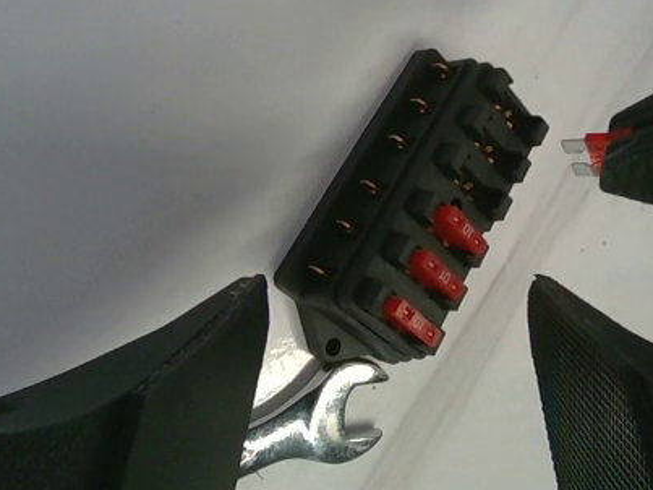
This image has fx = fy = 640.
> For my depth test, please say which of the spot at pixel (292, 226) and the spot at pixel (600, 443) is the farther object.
the spot at pixel (292, 226)
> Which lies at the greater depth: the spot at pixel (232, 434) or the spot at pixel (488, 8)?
the spot at pixel (488, 8)
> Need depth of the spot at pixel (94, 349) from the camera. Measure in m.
0.167 metres
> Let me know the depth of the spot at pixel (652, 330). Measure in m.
0.308 metres
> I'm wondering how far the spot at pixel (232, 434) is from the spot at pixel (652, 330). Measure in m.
0.258 metres
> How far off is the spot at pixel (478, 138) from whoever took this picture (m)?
0.193 metres
